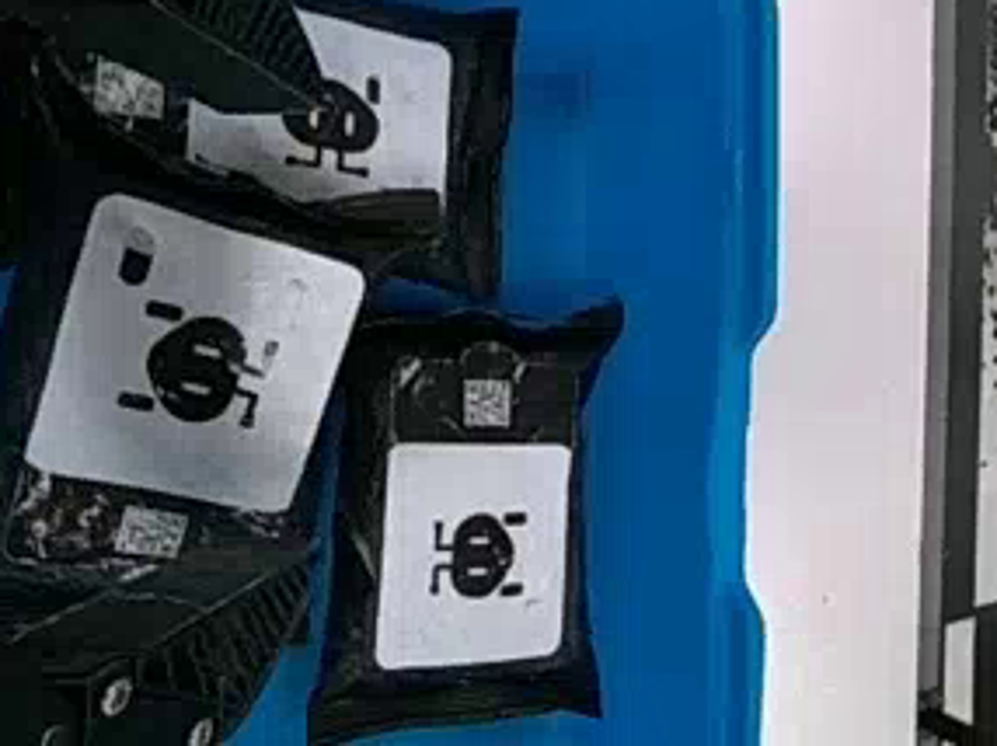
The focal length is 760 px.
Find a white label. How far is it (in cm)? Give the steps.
Position in the image: (207, 322)
Endpoints: (154, 490), (235, 230)
Apparent size = √((235 − 154)² + (490 − 230)²) = 272 px
Physical size ≈ 6.5 cm
Distance from the camera = focal length × physical size ÷ apparent size = 760 × 6.5 ÷ 272 = 18.2 cm
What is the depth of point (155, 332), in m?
0.18
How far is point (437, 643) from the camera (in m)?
0.21
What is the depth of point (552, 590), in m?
0.23
